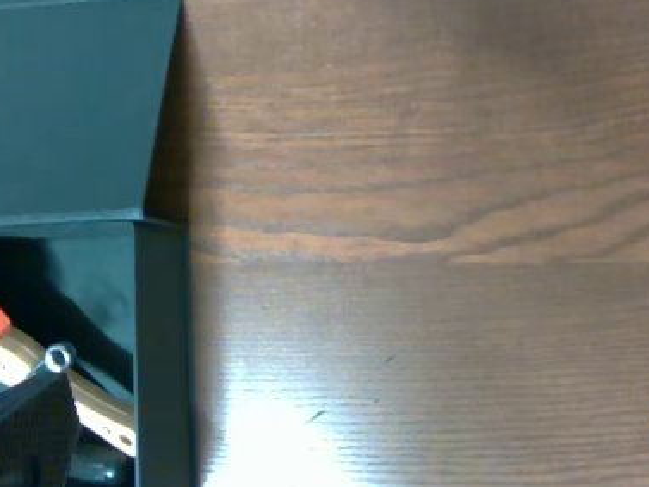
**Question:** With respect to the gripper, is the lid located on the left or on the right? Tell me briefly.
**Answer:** Left!

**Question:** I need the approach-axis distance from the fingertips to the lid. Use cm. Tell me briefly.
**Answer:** It's 25.0 centimeters.

